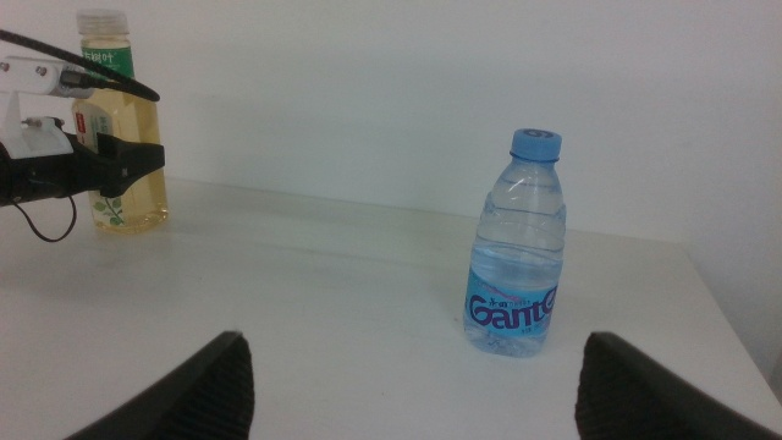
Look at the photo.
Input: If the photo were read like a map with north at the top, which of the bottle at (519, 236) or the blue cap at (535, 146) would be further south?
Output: the bottle
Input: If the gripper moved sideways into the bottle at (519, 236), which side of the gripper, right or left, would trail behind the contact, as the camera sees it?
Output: left
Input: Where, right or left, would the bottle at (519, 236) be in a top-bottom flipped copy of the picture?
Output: right
